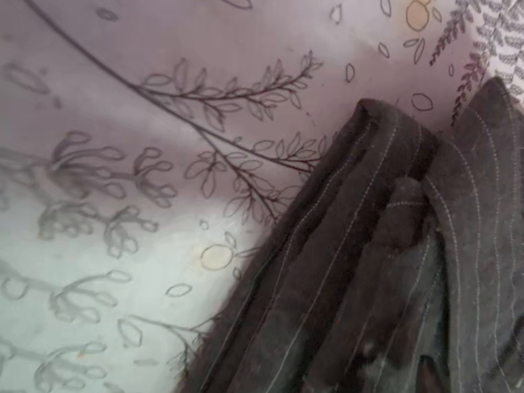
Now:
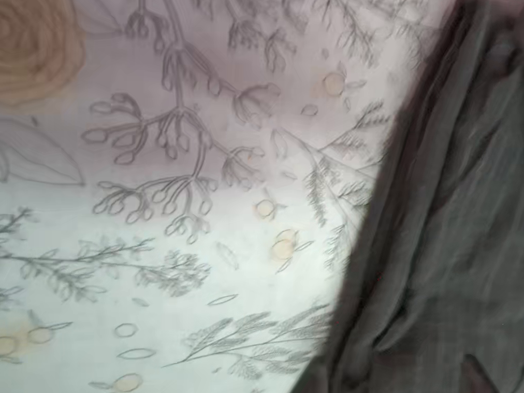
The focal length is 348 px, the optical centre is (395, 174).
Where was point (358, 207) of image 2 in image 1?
hidden
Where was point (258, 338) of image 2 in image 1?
out of view
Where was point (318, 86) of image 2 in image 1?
[191, 262]
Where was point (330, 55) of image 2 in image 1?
[211, 226]
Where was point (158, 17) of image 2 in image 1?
out of view
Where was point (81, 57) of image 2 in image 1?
out of view
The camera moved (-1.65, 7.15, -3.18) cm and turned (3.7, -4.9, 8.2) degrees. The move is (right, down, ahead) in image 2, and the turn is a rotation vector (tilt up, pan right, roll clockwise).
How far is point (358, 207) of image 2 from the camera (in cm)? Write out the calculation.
Same point in image 1: hidden, so can't triangulate
Depth by eye ~ 16.4 cm
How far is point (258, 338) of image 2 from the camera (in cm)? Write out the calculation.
Same point in image 1: out of view, so can't triangulate
Depth by eye ~ 15.7 cm
